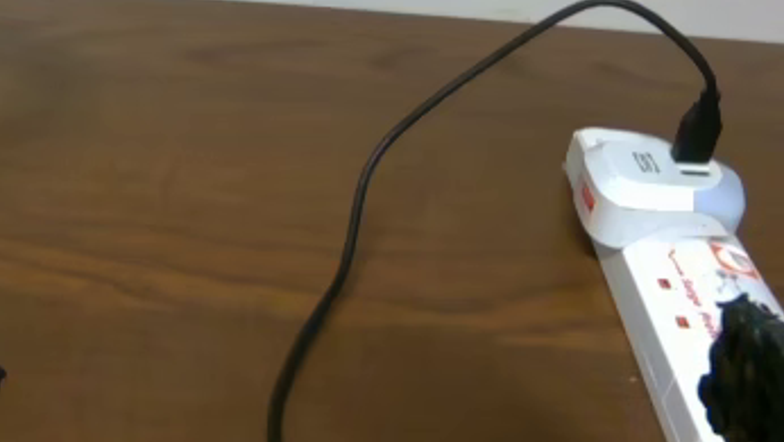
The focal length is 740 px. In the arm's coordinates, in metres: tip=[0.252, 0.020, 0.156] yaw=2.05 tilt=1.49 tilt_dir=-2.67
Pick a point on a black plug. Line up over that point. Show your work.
Black plug: at (701, 125)
Where the gripper would land: below the image
Error right in the image ≈ 0.170 m
Error up in the image ≈ 0.219 m
Image right, in the arm's axes = (cos(yaw), sin(yaw)) = (cos(2.05), sin(2.05)) = (-0.461, 0.887)
Image up, in the arm's axes = (-sin(yaw), cos(yaw)) = (-0.887, -0.461)
Move = error right × image right + error up × image up = 0.170 × (-0.461, 0.887) + 0.219 × (-0.887, -0.461) = (-0.273, 0.050) m
New position = tip + move = (0.252, 0.020) + (-0.273, 0.050) = (-0.021, 0.070) m
Distance to move = √((-0.273)² + 0.050²) = 0.278 m
Lined up to begin with (within 0.02 m)? 0.278 ≥ 0.02, so no
